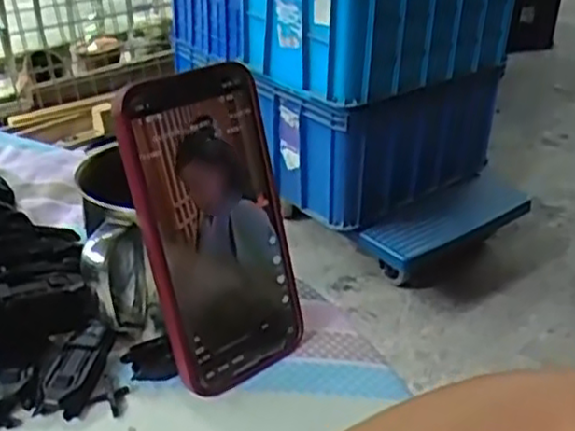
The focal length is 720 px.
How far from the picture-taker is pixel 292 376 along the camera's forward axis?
0.390 m

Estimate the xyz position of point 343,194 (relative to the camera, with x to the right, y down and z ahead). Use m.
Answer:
(0.136, -0.051, 1.743)

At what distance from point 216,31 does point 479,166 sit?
1028 millimetres

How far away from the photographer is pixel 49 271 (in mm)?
414

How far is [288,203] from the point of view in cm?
198.7

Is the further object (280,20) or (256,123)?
(280,20)

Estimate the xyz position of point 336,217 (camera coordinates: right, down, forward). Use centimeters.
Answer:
(12.1, 0.6, 178.1)

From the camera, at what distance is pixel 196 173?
1.169 feet

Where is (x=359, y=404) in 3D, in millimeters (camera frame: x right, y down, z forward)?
(37, 97, 372)

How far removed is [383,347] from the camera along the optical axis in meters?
1.672

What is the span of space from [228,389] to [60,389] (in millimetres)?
83

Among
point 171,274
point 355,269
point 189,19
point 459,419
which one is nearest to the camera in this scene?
point 459,419

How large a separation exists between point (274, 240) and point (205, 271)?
0.146 feet

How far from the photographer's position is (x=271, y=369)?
0.393 m

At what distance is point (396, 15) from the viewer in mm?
1560

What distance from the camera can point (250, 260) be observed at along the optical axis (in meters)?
0.378

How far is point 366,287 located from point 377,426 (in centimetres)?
157.1

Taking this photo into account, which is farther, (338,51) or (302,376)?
(338,51)

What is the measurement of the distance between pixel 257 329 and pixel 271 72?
1498mm

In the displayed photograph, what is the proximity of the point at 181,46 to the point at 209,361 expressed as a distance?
8.112ft

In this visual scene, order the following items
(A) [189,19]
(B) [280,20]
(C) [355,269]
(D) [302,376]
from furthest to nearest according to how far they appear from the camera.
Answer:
(A) [189,19], (C) [355,269], (B) [280,20], (D) [302,376]

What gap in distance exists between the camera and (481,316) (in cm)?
174.9

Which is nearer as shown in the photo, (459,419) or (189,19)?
(459,419)
